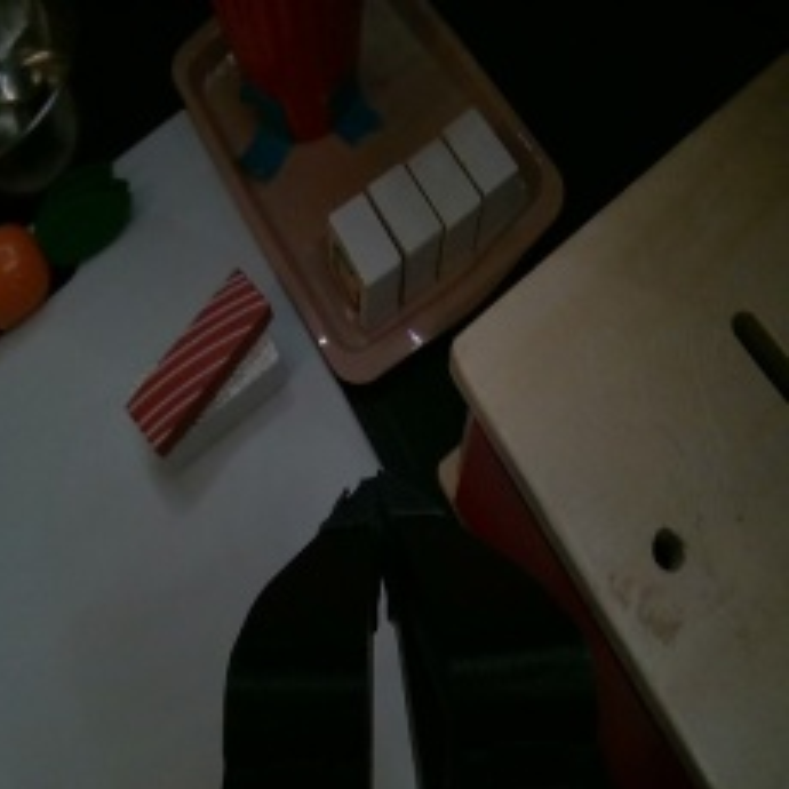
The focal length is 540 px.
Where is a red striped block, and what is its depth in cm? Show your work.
Location: (193, 372)
Edge pixels: (177, 344), (222, 381)
Size in the image = √((222 − 177)² + (381 − 344)²) = 58 px
Physical size ≈ 2.8 cm
Distance from the camera = focal length × physical size / size in the image = 540 × 2.8 / 58 = 26.1 cm
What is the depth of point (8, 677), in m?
0.27
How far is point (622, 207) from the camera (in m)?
0.18
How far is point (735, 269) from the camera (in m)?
0.17
